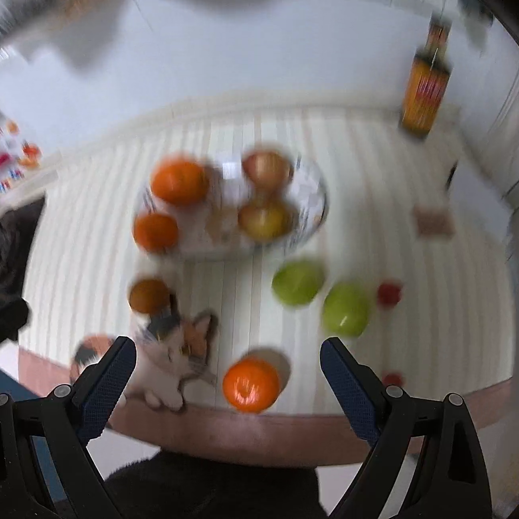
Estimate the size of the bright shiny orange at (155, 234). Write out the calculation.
Physical size ≈ 5.2 cm
Opposite edges: (155, 212), (155, 252)
Size in pixels = 252 - 212 = 40 px
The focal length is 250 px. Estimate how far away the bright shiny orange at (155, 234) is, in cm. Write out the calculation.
Depth = focal length * physical size / size in pixels = 250 * 5.2 / 40 = 32.5 cm
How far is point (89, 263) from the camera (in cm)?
39.3
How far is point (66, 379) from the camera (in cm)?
34.6
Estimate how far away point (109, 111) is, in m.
0.371
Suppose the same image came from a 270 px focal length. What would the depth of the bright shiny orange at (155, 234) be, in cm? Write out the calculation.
Depth = focal length * physical size / size in pixels = 270 * 5.2 / 40 = 35.1 cm
